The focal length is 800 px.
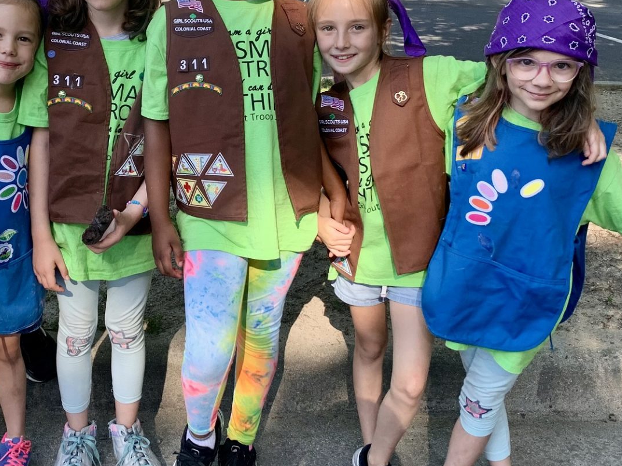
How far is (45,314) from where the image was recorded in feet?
11.3

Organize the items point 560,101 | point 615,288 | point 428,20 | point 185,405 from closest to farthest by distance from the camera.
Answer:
1. point 560,101
2. point 185,405
3. point 615,288
4. point 428,20

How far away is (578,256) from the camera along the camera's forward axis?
8.04ft

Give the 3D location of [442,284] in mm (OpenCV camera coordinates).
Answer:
(378, 146, 2405)

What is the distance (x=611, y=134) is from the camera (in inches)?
90.6

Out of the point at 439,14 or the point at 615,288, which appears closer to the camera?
the point at 615,288

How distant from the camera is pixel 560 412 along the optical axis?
3.22 m

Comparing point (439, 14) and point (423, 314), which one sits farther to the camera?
point (439, 14)

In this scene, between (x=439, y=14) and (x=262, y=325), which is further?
(x=439, y=14)

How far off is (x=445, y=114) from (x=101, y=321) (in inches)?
72.0

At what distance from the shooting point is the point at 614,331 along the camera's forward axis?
11.1 feet

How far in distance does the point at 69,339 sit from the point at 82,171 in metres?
0.58

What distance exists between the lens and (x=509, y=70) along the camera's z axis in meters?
2.26

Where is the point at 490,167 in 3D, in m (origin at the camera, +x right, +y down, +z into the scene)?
(0.50, -0.19, 2.32)

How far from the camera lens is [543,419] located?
3193mm

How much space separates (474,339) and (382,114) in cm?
71

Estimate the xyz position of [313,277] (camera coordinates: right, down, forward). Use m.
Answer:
(0.01, 0.20, 3.69)

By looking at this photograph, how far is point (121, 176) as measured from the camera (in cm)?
244

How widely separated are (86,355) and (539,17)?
5.73 feet

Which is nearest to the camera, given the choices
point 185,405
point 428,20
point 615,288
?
point 185,405

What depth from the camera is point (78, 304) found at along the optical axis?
100 inches

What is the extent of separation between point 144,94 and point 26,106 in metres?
0.39

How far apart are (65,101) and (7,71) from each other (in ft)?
0.64
